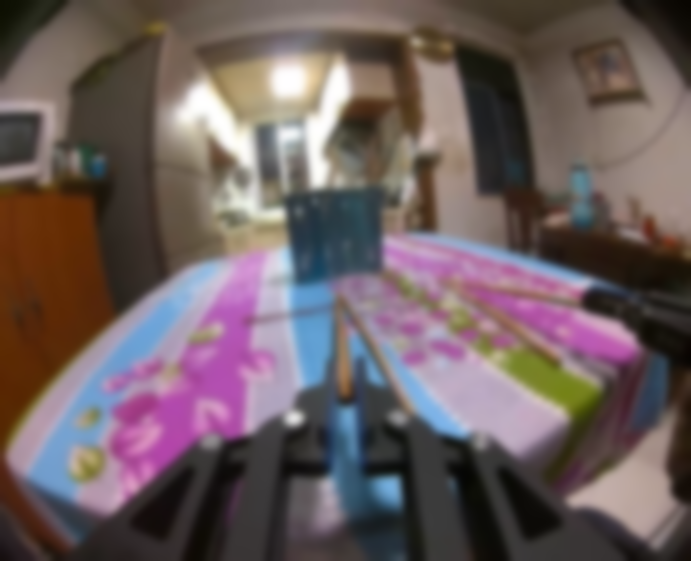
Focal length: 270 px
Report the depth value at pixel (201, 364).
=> ~0.201 m
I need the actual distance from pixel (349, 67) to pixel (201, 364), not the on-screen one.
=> ~2.133 m
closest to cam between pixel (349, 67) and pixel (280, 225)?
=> pixel (349, 67)
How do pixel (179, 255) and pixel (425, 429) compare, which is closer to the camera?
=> pixel (425, 429)
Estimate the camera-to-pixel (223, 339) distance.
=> ~0.246 m
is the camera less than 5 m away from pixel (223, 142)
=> yes
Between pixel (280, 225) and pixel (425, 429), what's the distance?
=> ~3.271 m
